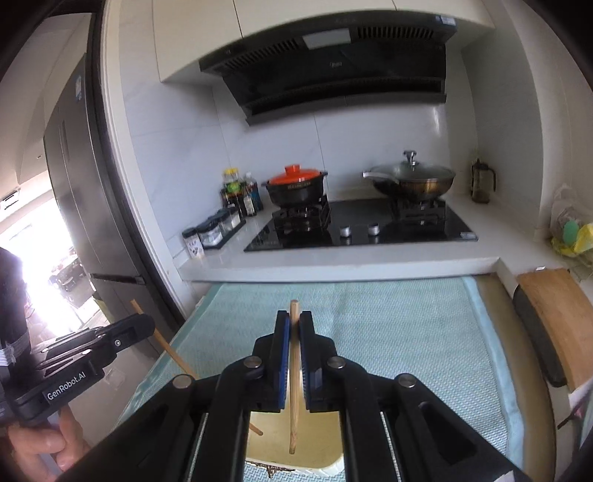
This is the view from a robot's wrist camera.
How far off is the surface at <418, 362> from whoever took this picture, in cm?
Roughly 34.0 cm from the viewpoint.
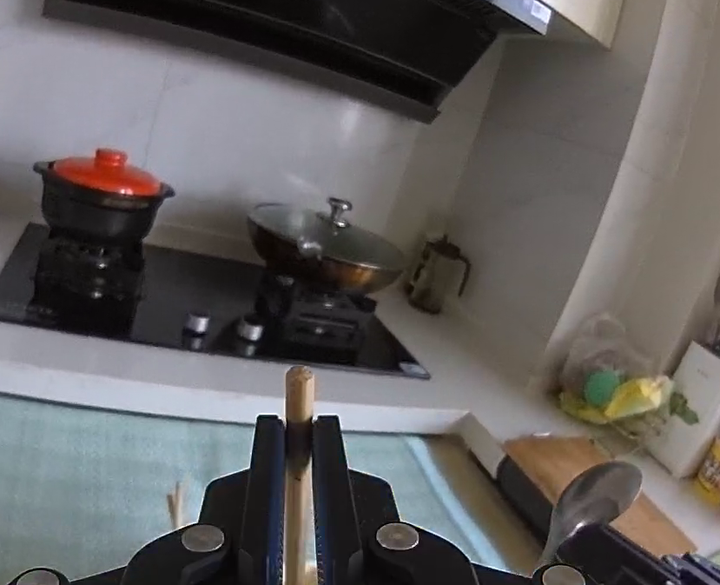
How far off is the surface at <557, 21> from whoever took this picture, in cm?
Roughly 93.6 cm from the viewpoint.
